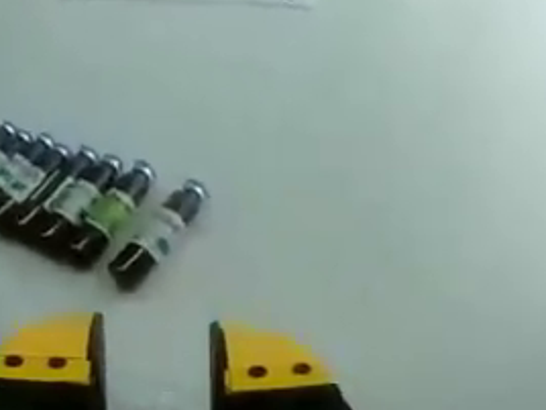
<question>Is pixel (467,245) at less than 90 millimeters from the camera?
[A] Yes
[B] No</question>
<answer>[B] No</answer>
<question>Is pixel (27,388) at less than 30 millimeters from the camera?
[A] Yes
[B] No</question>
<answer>[B] No</answer>
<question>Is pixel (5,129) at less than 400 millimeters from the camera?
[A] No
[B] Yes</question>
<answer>[B] Yes</answer>
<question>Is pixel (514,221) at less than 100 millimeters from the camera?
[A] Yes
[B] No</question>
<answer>[B] No</answer>
